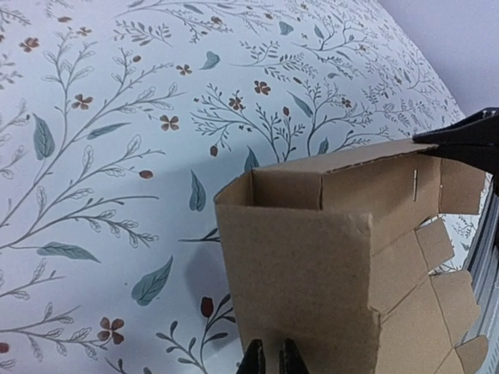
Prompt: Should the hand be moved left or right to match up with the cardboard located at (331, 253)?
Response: right

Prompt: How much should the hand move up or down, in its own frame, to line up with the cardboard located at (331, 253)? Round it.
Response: 4 cm up

